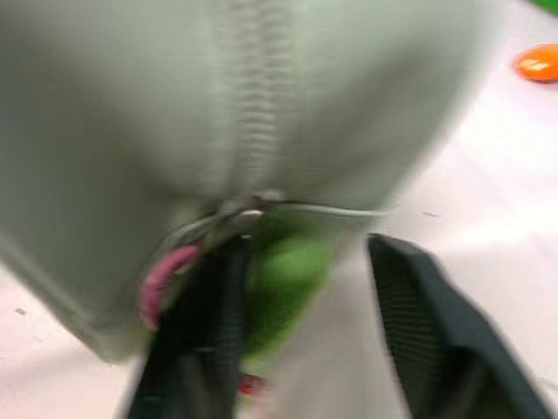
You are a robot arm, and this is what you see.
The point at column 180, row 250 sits 84 mm from the camera.
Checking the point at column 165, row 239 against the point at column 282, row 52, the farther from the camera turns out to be the point at column 165, row 239.
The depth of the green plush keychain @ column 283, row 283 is 84 mm.
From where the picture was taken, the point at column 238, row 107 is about 70 mm away.
